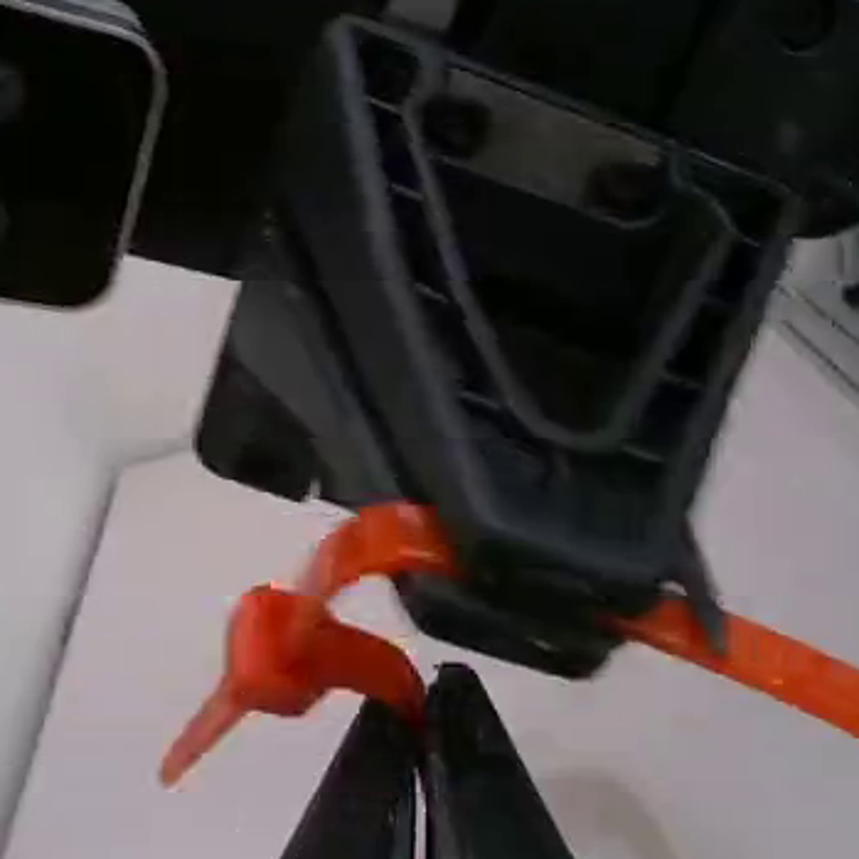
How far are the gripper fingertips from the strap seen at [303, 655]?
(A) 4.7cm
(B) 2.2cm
B
